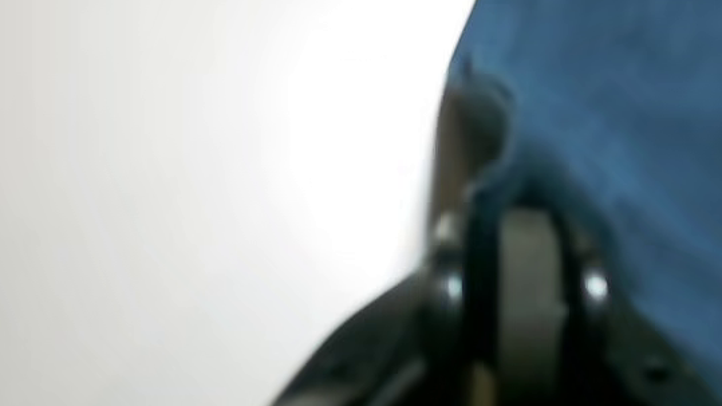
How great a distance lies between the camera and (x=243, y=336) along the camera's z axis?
187 mm

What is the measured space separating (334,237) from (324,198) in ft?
0.04

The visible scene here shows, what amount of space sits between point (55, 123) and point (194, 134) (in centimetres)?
3.5

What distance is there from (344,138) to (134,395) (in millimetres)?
84

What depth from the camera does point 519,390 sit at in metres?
0.10

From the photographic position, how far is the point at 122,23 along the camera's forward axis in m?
0.22

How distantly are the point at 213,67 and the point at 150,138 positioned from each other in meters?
0.03

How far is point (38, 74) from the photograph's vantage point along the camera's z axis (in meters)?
0.22

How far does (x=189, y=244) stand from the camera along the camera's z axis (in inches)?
7.73

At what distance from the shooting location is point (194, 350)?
0.609 feet

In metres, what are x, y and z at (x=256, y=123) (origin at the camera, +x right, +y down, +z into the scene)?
(-0.026, -0.020, 0.209)

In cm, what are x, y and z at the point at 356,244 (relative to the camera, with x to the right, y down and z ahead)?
(0.0, 1.1, 19.4)

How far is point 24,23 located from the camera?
0.22m

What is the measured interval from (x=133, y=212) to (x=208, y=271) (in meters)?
0.03

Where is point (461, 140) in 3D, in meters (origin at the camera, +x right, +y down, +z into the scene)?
(0.028, -0.017, 0.204)

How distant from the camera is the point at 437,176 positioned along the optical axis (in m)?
0.20

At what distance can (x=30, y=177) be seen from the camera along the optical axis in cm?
20.5
